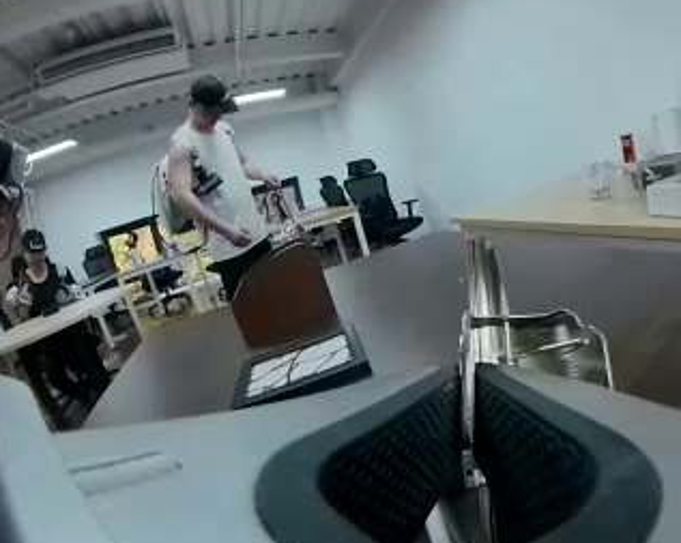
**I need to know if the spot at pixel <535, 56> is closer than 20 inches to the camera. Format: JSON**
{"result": false}

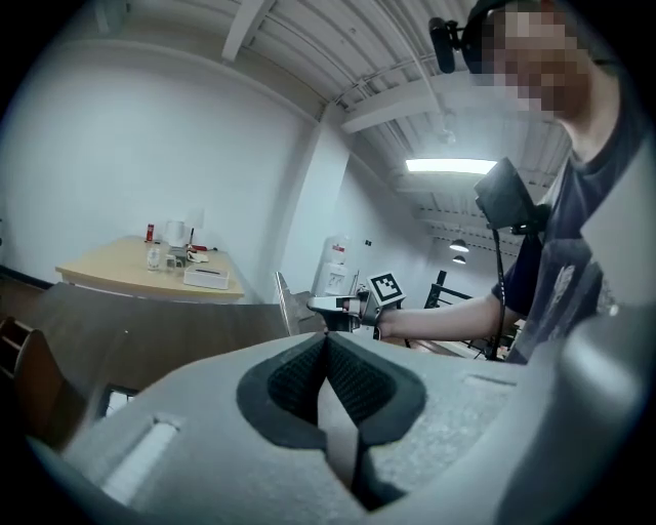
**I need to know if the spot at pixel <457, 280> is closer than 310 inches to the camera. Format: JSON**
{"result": true}

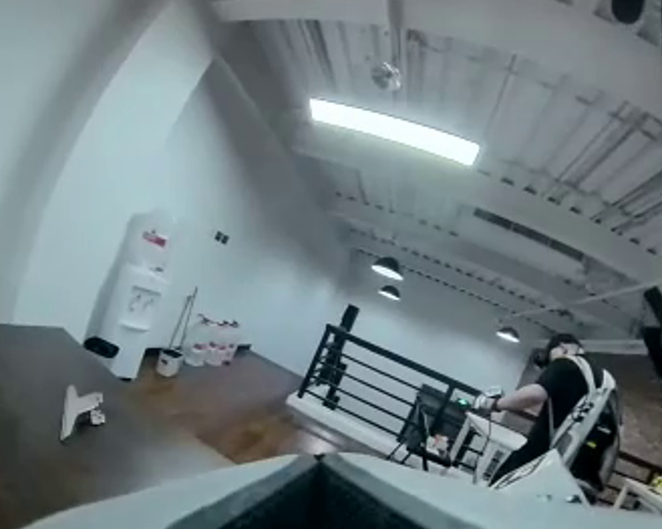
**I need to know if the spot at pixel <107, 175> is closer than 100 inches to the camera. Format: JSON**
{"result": true}

